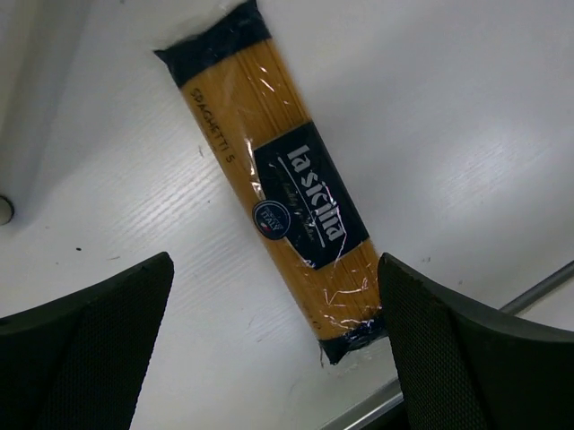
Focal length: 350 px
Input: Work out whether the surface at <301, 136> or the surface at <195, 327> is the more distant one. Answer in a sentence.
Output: That's the surface at <195, 327>.
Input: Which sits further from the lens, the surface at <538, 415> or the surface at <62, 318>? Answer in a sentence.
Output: It's the surface at <62, 318>.
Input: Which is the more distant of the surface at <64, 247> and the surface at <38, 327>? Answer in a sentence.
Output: The surface at <64, 247> sits farther back.
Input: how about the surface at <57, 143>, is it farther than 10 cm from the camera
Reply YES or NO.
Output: YES
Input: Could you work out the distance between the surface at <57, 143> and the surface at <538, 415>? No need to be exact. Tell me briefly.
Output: Looks like 32 cm.
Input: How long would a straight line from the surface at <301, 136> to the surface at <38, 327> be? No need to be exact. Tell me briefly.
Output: Around 21 cm.
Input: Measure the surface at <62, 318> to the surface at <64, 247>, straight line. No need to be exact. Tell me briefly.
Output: roughly 24 cm
